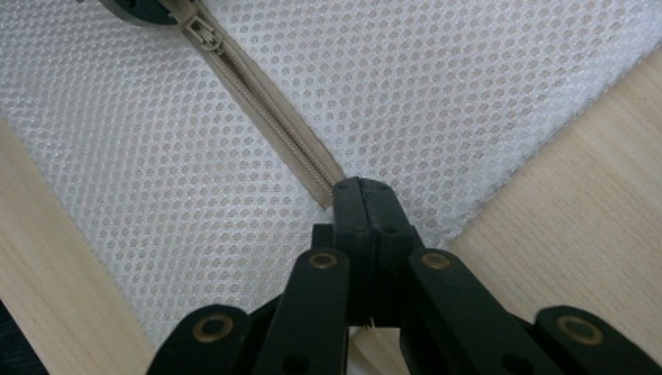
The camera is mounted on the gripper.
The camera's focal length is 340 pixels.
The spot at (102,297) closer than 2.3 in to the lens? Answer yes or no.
No
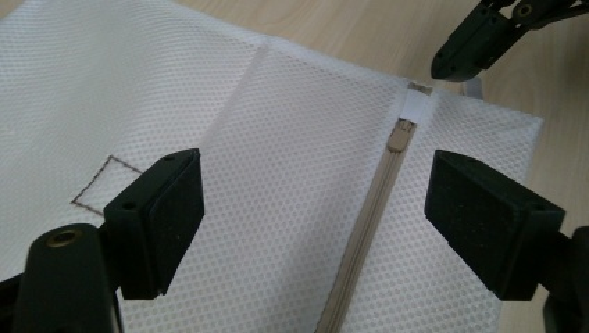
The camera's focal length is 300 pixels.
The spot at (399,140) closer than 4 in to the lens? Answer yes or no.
No
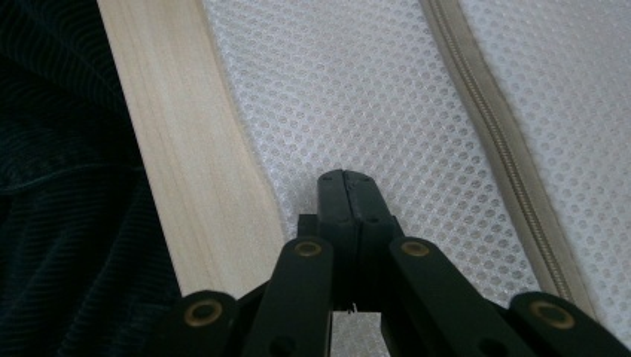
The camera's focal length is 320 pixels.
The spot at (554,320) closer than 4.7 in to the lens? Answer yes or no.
Yes
